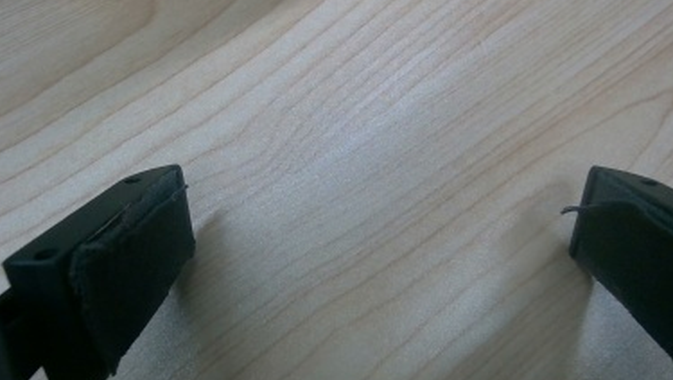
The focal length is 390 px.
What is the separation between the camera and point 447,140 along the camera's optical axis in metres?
0.106

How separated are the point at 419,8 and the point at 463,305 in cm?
9.3

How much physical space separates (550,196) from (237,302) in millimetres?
82

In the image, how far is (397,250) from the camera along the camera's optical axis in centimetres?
9.5

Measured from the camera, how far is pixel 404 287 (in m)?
0.091

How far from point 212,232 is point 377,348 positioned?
0.159 ft

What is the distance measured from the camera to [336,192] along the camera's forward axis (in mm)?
101

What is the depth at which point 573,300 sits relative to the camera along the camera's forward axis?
0.291 feet

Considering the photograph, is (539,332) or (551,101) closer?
(539,332)

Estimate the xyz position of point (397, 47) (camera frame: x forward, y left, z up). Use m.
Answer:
(0.118, -0.019, 0.044)

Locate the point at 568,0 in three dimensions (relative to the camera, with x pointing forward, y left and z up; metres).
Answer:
(0.124, -0.076, 0.062)

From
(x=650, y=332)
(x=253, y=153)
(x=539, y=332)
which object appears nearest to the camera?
(x=650, y=332)

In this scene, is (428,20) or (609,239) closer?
(609,239)

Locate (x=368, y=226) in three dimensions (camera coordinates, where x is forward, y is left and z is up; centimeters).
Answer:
(9.7, -0.8, -0.9)

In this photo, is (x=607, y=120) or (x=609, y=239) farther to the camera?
(x=607, y=120)

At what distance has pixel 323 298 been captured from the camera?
91 millimetres

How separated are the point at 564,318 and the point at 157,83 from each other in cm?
12.5

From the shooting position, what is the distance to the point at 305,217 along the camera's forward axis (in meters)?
0.099

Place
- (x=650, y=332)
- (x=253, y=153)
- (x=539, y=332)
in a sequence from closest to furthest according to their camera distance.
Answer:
(x=650, y=332) → (x=539, y=332) → (x=253, y=153)

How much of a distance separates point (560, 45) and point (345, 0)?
6.9 centimetres

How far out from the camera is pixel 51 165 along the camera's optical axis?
10.7 centimetres

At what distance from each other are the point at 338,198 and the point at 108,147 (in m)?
0.065

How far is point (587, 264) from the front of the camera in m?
0.085
